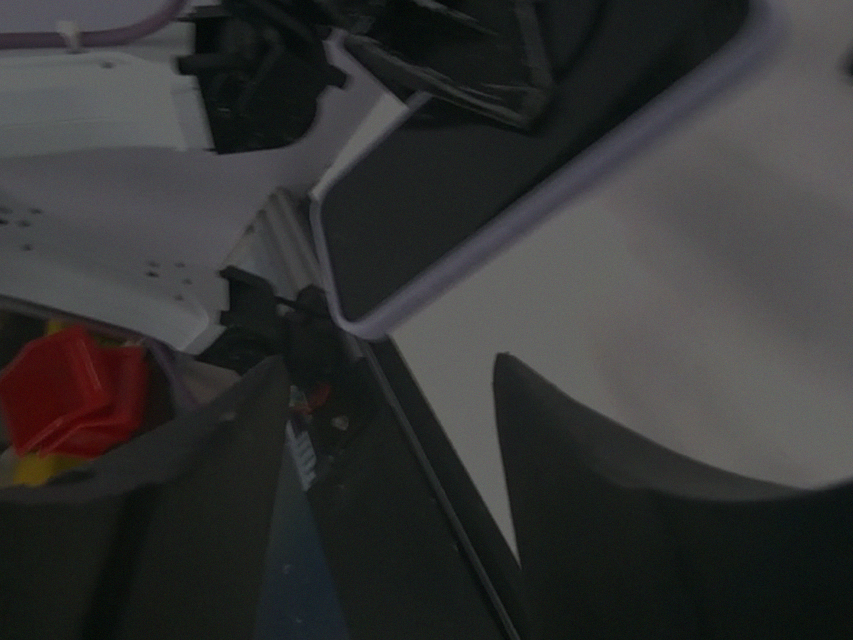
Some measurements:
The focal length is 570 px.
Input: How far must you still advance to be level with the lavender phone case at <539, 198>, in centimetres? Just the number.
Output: 3.7
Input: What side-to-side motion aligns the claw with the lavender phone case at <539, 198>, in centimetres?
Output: right by 4.0
